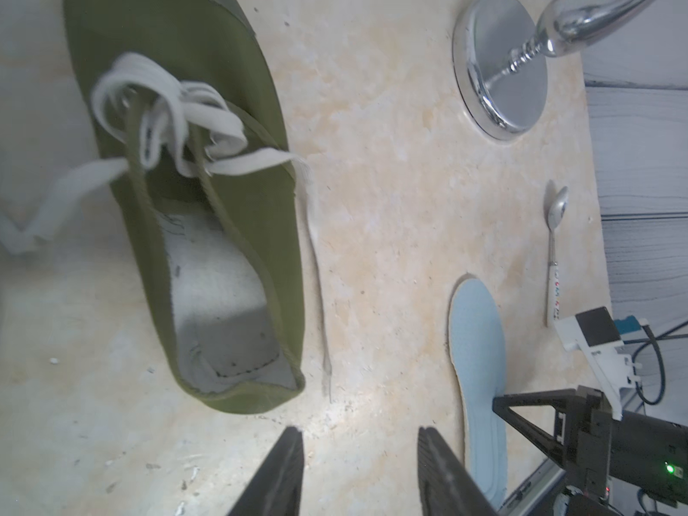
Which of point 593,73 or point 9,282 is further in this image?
point 593,73

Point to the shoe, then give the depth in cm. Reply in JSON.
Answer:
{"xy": [260, 201], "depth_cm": 16.7}

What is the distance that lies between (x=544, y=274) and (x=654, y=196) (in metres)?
0.278

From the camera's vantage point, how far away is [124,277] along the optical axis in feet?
0.580

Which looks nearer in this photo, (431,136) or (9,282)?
(9,282)

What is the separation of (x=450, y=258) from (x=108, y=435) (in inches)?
11.90

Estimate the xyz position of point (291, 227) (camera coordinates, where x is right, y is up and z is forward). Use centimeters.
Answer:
(-3.2, 1.7, 18.2)

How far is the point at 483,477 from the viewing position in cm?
30.9

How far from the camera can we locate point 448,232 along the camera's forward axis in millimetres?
305

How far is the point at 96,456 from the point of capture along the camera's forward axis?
0.540 ft

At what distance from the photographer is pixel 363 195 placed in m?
0.260

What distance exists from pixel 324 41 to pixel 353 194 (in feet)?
0.394

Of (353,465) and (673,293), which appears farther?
(673,293)

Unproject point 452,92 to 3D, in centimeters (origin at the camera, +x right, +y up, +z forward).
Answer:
(11.8, 16.8, 31.9)

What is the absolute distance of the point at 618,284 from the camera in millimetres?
515

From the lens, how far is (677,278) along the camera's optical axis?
464 millimetres

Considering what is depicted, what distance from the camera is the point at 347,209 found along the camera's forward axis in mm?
251

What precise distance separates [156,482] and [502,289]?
363 millimetres
